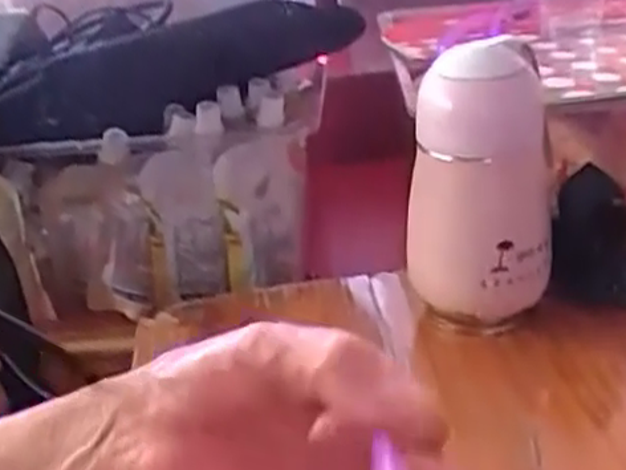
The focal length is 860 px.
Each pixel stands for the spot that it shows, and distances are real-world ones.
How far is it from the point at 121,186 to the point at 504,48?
0.857ft

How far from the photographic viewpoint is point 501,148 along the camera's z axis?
42.8 centimetres

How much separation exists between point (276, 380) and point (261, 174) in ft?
1.073

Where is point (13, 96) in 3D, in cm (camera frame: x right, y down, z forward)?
(-20.5, -9.5, 58.7)

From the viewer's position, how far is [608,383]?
42.9 centimetres

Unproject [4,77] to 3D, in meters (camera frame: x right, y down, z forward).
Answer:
(-0.212, -0.108, 0.587)

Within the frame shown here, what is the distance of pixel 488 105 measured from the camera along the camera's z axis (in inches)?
16.36

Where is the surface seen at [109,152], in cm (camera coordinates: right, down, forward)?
(-13.0, -5.3, 54.8)

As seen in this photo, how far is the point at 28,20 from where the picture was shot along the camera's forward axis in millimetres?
667

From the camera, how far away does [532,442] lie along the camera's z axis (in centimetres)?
40.2

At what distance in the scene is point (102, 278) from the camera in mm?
600

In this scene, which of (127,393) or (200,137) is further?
(200,137)

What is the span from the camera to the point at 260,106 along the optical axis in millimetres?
579

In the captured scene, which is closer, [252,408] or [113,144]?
[252,408]

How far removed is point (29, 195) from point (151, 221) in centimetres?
9.1

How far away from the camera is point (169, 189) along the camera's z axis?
55.8 cm

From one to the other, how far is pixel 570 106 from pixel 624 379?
17.8cm

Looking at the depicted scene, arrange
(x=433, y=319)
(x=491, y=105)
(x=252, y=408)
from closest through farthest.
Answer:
(x=252, y=408) → (x=491, y=105) → (x=433, y=319)

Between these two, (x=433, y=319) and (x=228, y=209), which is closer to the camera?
(x=433, y=319)

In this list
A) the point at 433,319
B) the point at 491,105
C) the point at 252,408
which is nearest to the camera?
the point at 252,408

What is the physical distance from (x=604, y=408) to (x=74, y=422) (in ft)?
0.823

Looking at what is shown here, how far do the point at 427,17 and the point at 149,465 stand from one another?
1.951 ft

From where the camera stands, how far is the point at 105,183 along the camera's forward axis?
22.10 inches
